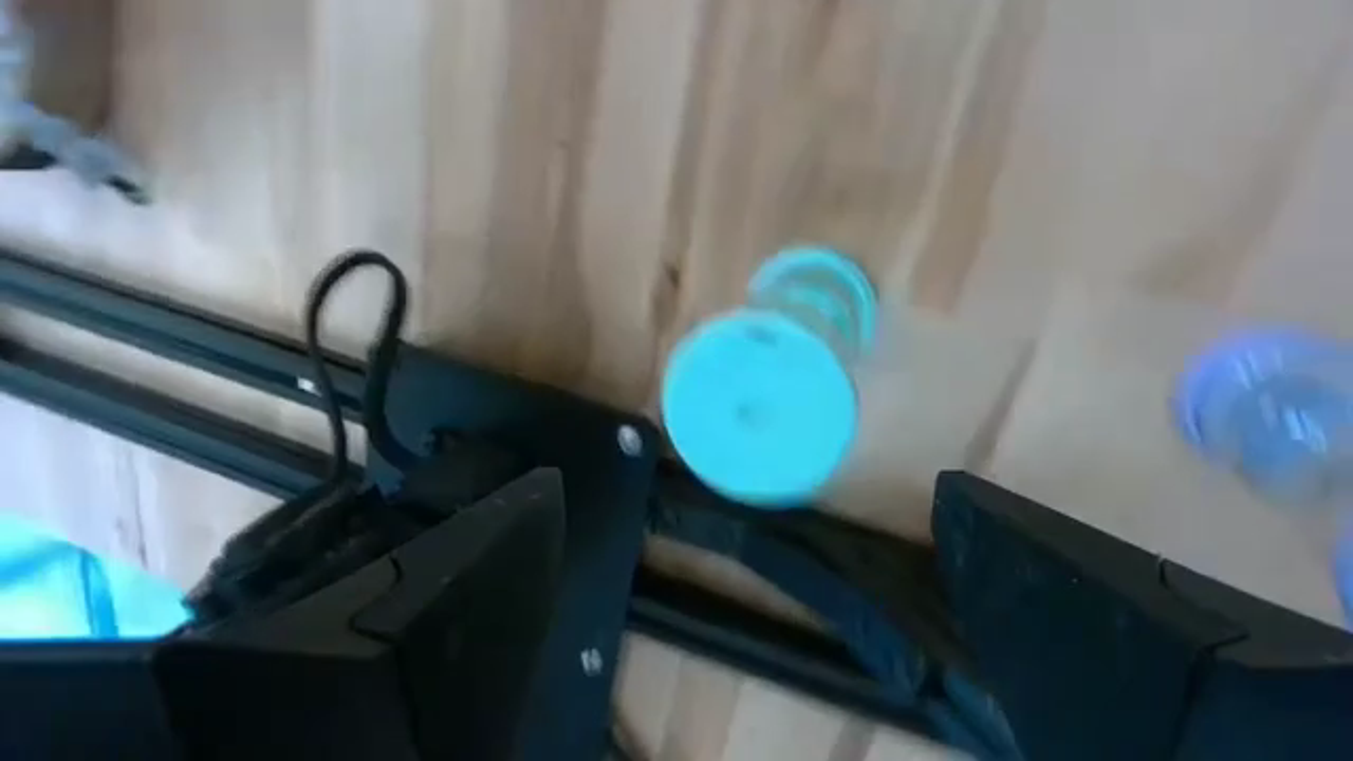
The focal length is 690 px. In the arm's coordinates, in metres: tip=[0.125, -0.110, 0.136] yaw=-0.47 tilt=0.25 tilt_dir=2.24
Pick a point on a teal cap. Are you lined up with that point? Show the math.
Teal cap: pixel (764, 406)
Going straight down, the gripper lands at: (772, 426)
Offset right in the picture ~ -0.002 m
Offset up in the picture ~ 0.004 m
Picture right, in the arm's axes = (cos(yaw), sin(yaw)) = (cos(-0.47), sin(-0.47)) = (0.892, -0.453)
Picture up, in the arm's axes = (-sin(yaw), cos(yaw)) = (0.453, 0.892)
Move = offset right * picture right + offset up * picture up = -0.002 * (0.892, -0.453) + 0.004 * (0.453, 0.892) = (0.000, 0.004) m
Goal = tip + move = (0.125, -0.110) + (0.000, 0.004) = (0.125, -0.106) m
Length of the move = sqrt(0.000**2 + 0.004**2) = 0.004 m
Lined up (within 0.02 m)? 0.004 < 0.02, so yes
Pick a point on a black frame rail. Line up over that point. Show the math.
Black frame rail: pixel (256, 362)
Going straight down, the gripper lands at: (772, 426)
Offset right in the picture ~ -0.240 m
Offset up in the picture ~ -0.019 m, ignoring height (the point only appears above the landing spot because of the viewpoint)
Picture right, in the arm's axes = (cos(yaw), sin(yaw)) = (cos(-0.47), sin(-0.47)) = (0.892, -0.453)
Picture up, in the arm's axes = (-sin(yaw), cos(yaw)) = (0.453, 0.892)
Move = offset right * picture right + offset up * picture up = -0.240 * (0.892, -0.453) + (-0.019) * (0.453, 0.892) = (-0.223, 0.092) m
Goal = tip + move = (0.125, -0.110) + (-0.223, 0.092) = (-0.098, -0.018) m
Length of the move = sqrt((-0.223)**2 + 0.092**2) = 0.241 m
Lined up before the move (within 0.02 m)? 0.241 >= 0.02, so no
